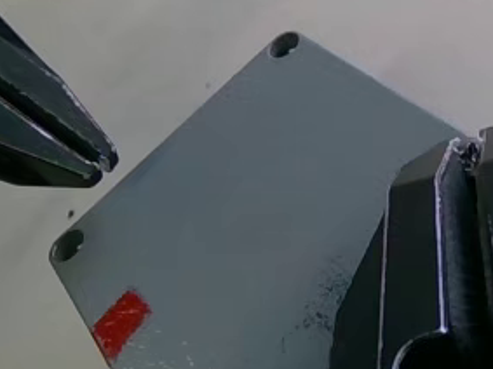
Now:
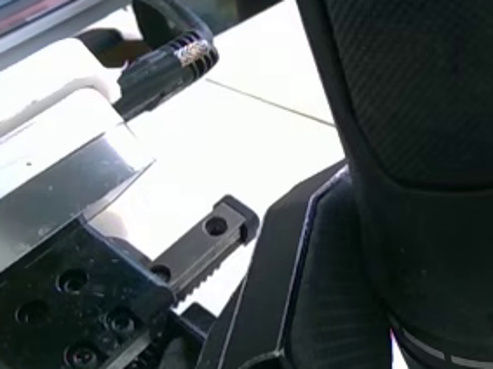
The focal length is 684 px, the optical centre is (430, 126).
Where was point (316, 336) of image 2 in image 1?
on the gripper
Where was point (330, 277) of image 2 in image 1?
on the gripper
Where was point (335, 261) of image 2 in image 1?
on the gripper
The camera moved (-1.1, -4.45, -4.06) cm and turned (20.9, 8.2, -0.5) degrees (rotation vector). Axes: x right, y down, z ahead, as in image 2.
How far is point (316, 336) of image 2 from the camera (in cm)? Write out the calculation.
Same point in image 1: it moves with the camera, so can't triangulate
Depth ≈ 6.8 cm
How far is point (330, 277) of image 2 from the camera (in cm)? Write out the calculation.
Same point in image 1: it moves with the camera, so can't triangulate
Depth ≈ 7.6 cm
